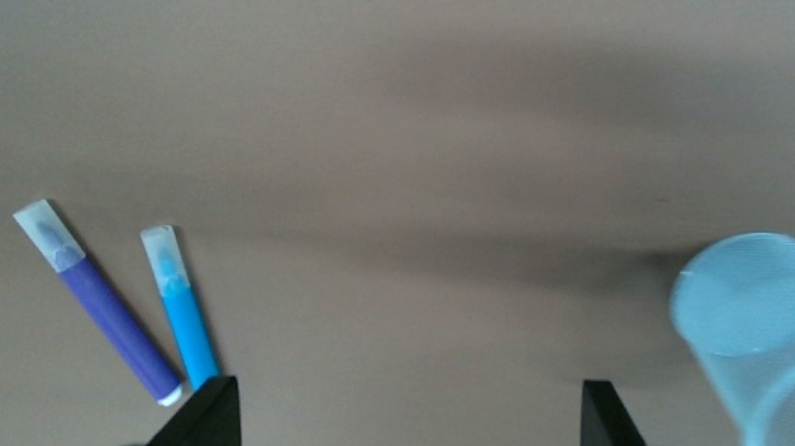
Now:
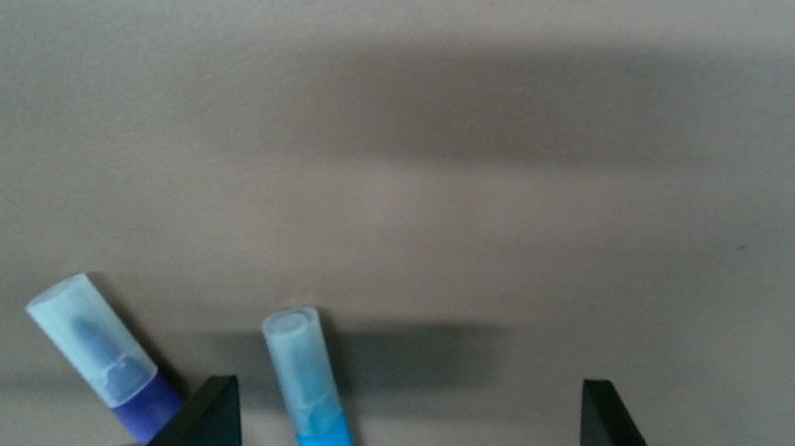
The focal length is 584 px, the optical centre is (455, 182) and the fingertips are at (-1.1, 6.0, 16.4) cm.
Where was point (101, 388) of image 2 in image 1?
[51, 260]
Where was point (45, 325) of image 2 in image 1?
[22, 224]
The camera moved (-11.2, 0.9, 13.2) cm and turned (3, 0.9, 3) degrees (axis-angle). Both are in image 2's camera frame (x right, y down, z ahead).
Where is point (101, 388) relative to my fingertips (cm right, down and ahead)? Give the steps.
Match in image 1: (51, 260)
Lens distortion: small
Without the rotation = (51, 260) rotated by (-3, -0.9, -3) degrees = (39, 314)
Disparity in y = 314 - 388 = -74 px
Pixels from centre = 314 - 182 = 132 px
Depth = (focal length * move down - pixels from centre * move ahead) / disparity = (584 * 0.9 - 132 * 13.2) / (-74) = (525.6 - 1742.4) / (-74) = -1216.8 / (-74) = 16.4 cm
Right of the camera ~ -10.1 cm
Down from the camera ~ 5.9 cm
From the fingertips = (right, down, depth) - fingertips = (-10.1, 5.9, 16.4) - (-1.1, 6.0, 16.4) = (-9.0, -0.1, 0.0) cm
If I closed now, would that point be between the fingertips? no
